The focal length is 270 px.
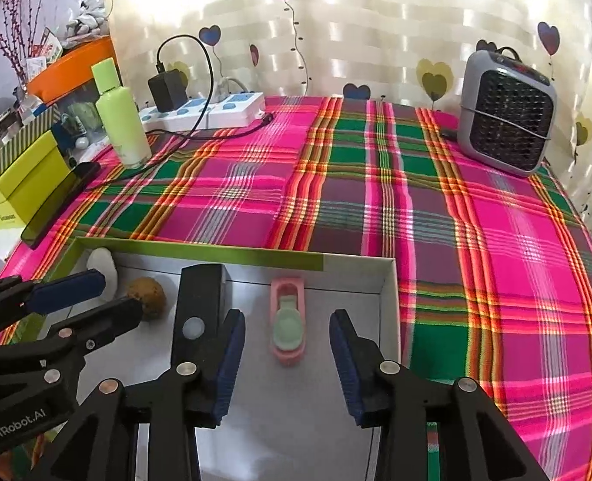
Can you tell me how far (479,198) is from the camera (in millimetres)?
210

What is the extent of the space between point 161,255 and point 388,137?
0.271 metres

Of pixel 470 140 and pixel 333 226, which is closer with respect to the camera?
pixel 333 226

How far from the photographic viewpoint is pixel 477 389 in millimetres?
59

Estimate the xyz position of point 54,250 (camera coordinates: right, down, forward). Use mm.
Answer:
(-278, 8, 215)

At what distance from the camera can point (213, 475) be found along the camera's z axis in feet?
0.304

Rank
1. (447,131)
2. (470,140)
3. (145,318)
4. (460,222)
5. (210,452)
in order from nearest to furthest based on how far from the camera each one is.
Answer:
(210,452) < (145,318) < (460,222) < (470,140) < (447,131)

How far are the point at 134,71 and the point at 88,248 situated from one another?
1.483ft

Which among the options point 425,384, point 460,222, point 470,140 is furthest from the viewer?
point 470,140

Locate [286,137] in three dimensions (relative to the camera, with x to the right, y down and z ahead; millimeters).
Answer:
(-10, -121, 299)

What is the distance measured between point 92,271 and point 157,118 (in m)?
0.319

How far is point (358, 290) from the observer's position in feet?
0.508

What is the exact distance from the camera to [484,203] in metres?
0.205

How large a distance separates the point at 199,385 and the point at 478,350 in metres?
0.152

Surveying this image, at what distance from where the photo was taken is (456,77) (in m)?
0.315

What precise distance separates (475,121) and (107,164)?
1.632 ft

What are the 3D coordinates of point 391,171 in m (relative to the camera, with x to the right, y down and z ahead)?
(0.092, -0.067, 0.240)

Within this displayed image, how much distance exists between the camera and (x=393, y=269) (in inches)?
4.98

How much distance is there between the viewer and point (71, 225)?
23.7 centimetres

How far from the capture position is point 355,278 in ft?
0.482

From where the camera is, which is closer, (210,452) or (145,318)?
(210,452)

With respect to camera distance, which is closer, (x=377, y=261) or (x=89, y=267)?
(x=377, y=261)

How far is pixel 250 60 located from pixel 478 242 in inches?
17.64
